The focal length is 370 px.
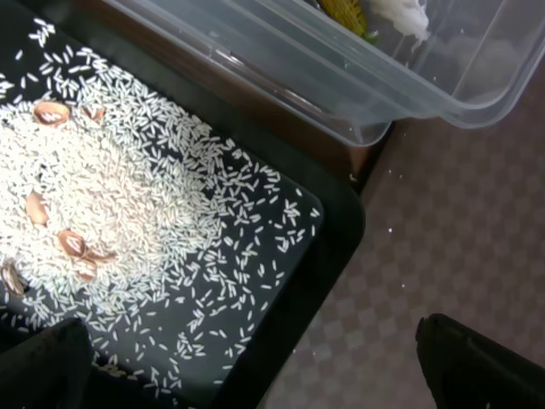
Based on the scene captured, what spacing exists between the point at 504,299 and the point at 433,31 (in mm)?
199

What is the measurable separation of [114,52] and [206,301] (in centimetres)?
16.1

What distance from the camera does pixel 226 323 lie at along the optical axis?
0.239 metres

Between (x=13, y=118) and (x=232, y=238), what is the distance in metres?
0.147

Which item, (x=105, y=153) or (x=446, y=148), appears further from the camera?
(x=446, y=148)

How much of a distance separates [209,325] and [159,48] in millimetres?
176

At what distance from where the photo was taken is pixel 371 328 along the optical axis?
0.261 m

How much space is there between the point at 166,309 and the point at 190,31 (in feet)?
0.561

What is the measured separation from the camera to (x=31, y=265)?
0.211 metres

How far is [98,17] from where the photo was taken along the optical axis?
0.209 meters

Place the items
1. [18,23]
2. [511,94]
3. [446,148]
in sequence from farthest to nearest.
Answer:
[446,148] > [18,23] > [511,94]

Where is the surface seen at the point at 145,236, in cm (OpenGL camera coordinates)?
(-7.9, -2.0, -22.4)

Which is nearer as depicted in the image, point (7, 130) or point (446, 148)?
point (7, 130)

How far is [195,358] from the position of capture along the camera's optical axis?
0.778ft

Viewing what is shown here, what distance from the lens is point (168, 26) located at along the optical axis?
214 millimetres

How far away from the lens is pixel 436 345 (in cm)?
9.1

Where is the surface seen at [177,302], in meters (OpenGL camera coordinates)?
(-0.061, -0.063, -0.231)

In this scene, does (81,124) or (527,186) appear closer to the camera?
(81,124)

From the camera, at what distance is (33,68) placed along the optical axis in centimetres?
20.5

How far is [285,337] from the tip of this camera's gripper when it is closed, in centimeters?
14.5

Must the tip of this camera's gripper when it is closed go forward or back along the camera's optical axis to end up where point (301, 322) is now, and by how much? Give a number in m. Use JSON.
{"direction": "forward", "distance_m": 0.133}

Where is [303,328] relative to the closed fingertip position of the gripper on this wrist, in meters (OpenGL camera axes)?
(0.025, -0.042, -0.130)

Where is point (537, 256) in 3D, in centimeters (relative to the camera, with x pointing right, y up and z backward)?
(19.8, -3.9, -28.6)

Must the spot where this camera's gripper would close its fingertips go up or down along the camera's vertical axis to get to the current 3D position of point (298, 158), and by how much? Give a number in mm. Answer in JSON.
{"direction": "up", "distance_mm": 61}

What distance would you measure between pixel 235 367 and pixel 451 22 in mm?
262

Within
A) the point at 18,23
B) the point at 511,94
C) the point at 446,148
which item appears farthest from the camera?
the point at 446,148

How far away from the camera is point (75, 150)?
0.695 ft
